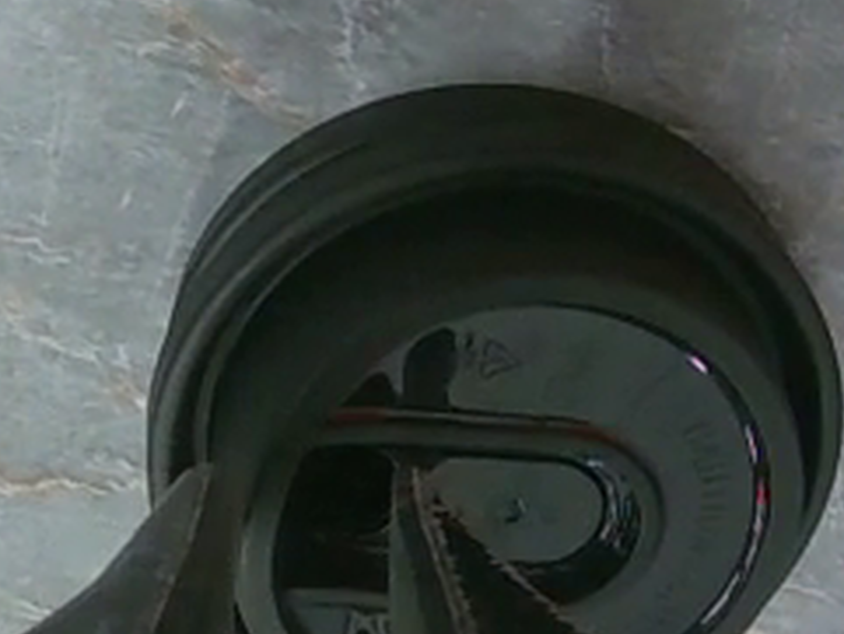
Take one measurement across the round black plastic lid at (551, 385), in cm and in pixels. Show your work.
Actual span ≈ 8.6 cm
Opposite edges: (149, 451), (830, 340)
Span in the image = √((830 − 149)² + (451 − 340)²) = 690 px
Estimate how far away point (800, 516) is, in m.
0.169
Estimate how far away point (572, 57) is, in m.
0.169
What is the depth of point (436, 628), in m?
0.108
